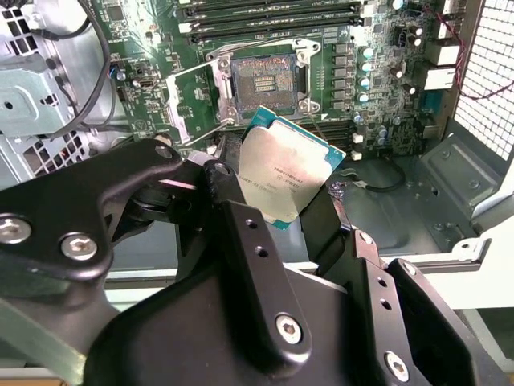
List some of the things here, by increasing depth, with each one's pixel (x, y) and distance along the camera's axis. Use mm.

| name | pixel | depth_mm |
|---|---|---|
| red wire | [461, 57] | 255 |
| black RAM slot | [250, 14] | 265 |
| black RAM slot | [199, 35] | 272 |
| black cable | [43, 33] | 282 |
| green motherboard | [344, 71] | 288 |
| black cable | [398, 170] | 314 |
| black cable | [112, 127] | 346 |

